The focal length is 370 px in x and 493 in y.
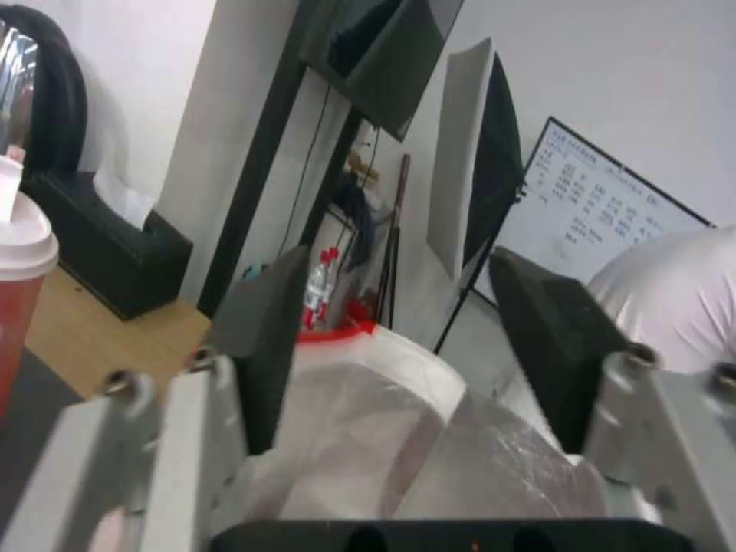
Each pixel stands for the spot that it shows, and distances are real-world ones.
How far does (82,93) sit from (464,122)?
46.77 inches

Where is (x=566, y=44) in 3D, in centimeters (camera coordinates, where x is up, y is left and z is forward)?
(99.4, -112.5, 212.5)

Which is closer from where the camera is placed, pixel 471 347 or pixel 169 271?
pixel 169 271

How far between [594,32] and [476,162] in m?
1.337

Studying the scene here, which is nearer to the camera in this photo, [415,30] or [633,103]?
[415,30]

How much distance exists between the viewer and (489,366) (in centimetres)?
296.8

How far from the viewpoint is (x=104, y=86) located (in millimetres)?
695

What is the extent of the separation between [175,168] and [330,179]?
0.615m

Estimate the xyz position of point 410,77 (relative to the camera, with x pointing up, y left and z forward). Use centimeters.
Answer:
(46.9, -12.6, 118.0)

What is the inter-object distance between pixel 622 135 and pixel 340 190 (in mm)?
1658

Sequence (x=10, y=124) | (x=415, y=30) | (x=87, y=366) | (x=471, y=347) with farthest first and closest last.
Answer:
(x=471, y=347), (x=415, y=30), (x=10, y=124), (x=87, y=366)

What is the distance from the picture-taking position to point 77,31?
69.4 cm

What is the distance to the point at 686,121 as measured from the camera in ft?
6.623

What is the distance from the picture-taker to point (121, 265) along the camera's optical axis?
0.583 meters

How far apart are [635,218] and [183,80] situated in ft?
7.844

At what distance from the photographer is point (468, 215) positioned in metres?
1.354

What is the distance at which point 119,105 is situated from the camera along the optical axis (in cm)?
69.1

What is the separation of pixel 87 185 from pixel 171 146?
0.465 feet

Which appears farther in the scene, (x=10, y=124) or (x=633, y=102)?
(x=633, y=102)

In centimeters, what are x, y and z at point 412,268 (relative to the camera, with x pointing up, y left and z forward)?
(3.6, -31.4, 283.8)

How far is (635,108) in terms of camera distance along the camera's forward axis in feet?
6.805

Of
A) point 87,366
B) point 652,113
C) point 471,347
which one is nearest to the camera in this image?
point 87,366

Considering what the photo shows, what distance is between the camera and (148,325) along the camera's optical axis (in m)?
0.620
